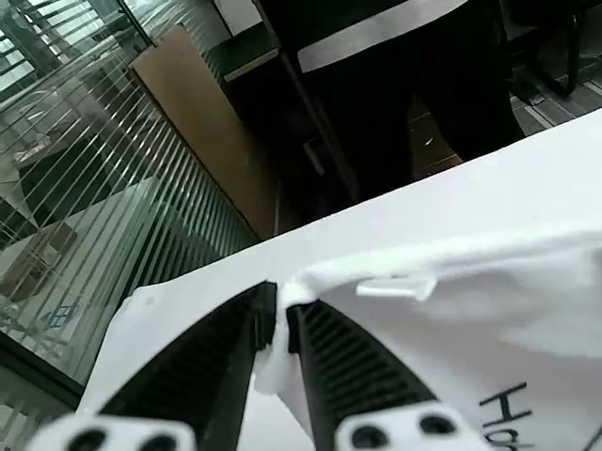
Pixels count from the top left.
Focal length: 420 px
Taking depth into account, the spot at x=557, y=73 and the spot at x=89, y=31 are one thousand nine hundred thirty millimetres apart.
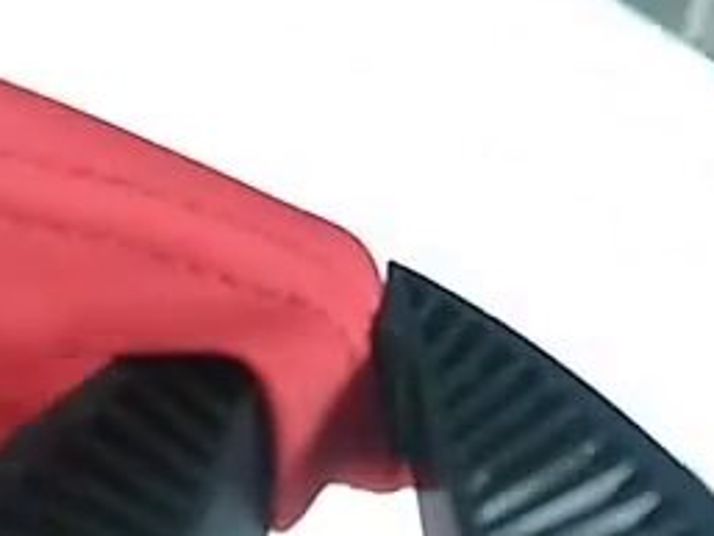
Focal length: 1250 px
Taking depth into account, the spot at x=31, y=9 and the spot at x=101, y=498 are one hundred ninety millimetres apart.
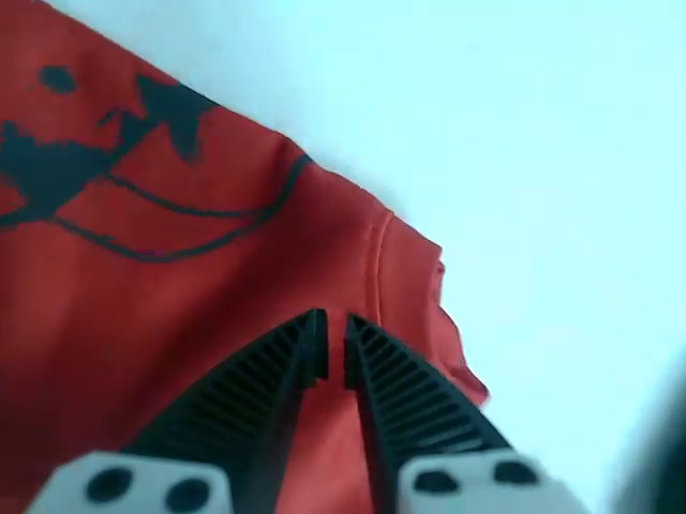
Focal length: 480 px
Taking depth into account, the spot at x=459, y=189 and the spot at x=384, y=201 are twenty-nine millimetres apart.
